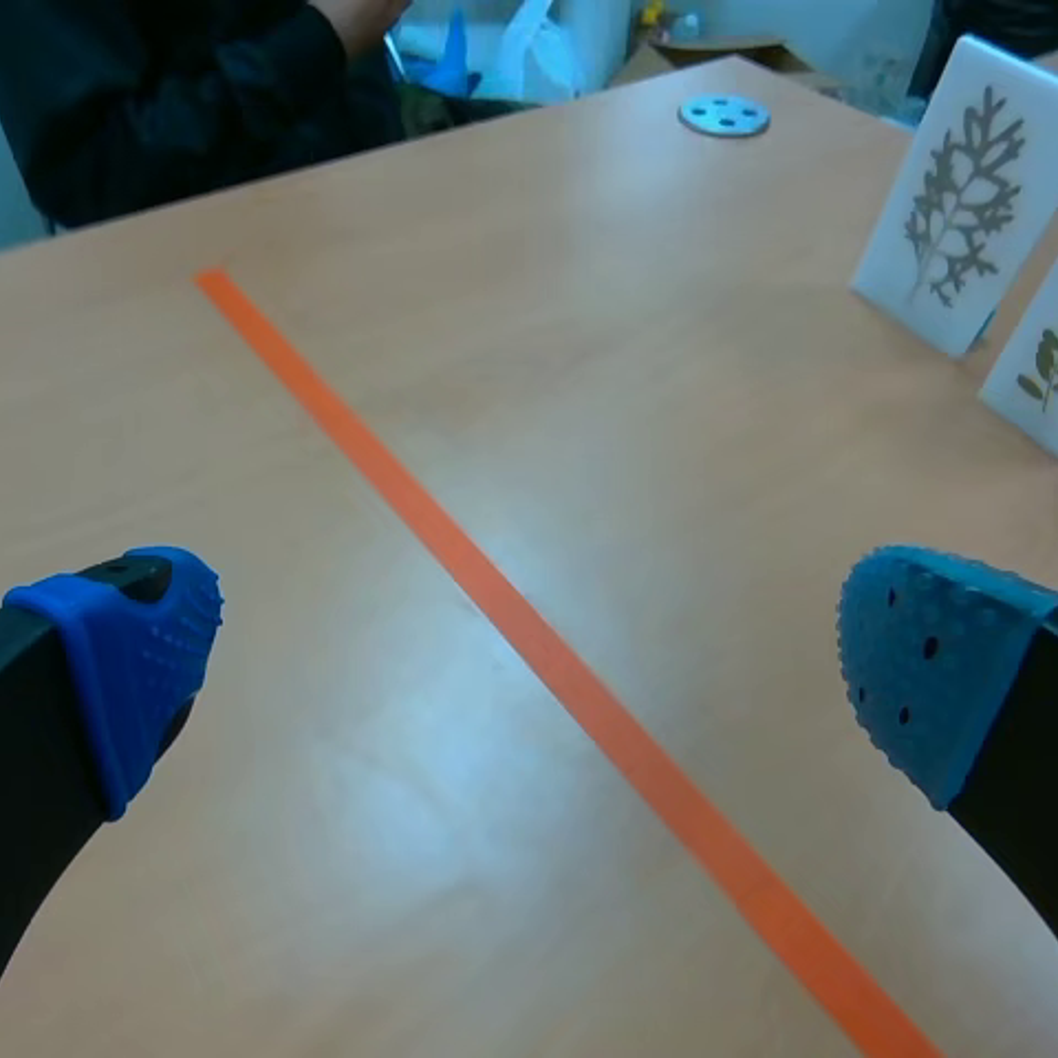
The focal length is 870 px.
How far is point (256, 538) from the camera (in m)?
0.388
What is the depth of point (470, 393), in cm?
45.4
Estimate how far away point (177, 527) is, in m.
0.392
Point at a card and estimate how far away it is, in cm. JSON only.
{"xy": [1006, 137], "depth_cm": 43.6}
